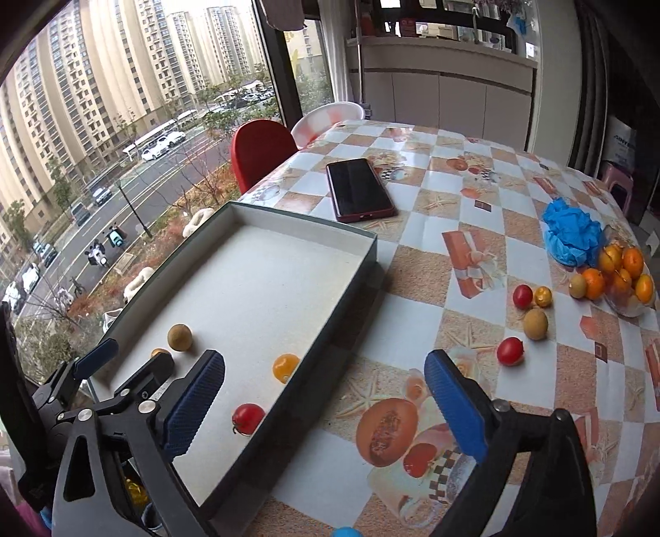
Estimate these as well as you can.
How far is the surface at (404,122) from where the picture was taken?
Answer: Approximately 132.7 centimetres
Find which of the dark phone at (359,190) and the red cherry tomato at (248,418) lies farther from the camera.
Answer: The dark phone
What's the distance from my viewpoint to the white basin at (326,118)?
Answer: Approximately 117.0 centimetres
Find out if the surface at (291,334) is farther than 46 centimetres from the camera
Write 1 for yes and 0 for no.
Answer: 0
